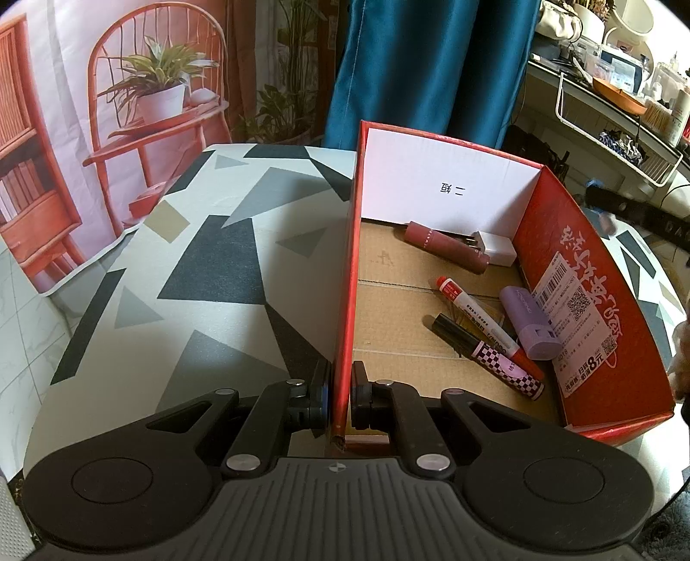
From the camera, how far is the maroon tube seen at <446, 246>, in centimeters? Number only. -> 34.6
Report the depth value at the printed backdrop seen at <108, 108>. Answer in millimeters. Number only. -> 534
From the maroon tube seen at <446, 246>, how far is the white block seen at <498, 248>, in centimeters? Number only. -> 6.7
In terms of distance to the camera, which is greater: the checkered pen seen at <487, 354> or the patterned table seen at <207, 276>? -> patterned table
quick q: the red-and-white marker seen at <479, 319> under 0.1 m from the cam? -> No
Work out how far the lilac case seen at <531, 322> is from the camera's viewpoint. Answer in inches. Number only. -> 10.7
